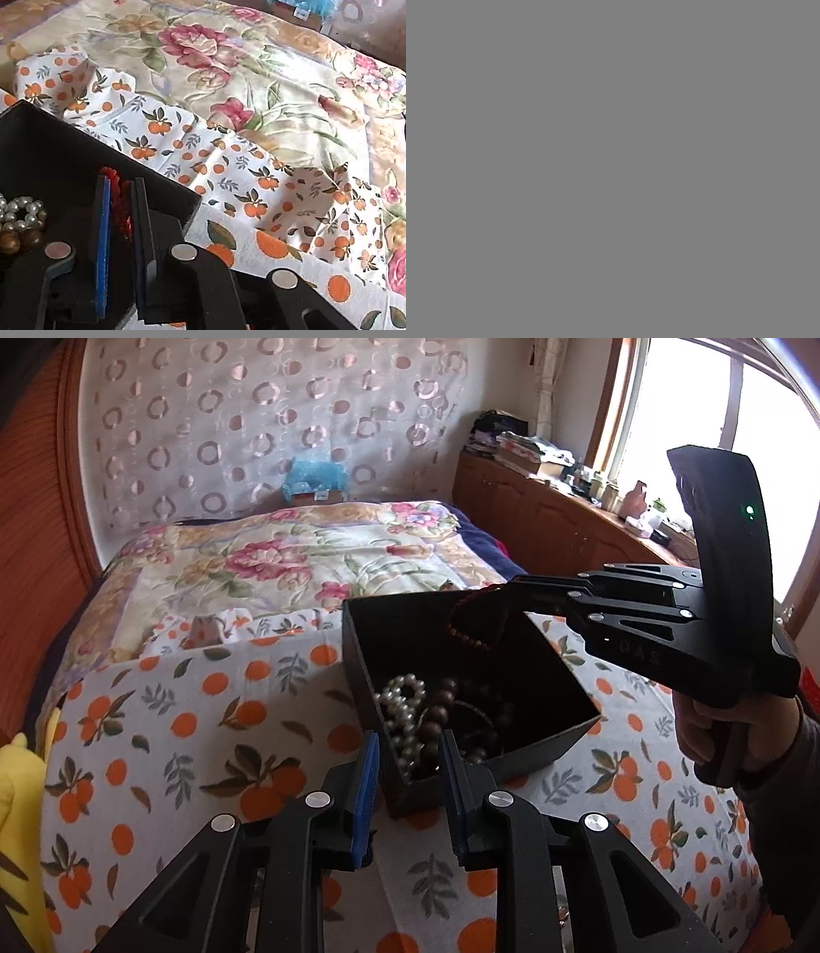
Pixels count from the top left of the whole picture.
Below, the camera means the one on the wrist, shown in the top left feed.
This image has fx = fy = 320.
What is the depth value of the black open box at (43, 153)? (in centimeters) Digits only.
18.8
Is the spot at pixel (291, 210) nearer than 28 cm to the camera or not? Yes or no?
no
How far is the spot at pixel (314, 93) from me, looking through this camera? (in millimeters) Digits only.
895
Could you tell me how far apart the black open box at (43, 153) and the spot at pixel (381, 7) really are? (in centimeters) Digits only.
193.3
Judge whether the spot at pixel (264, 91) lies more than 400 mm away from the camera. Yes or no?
yes
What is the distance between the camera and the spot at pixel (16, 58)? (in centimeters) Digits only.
65.1
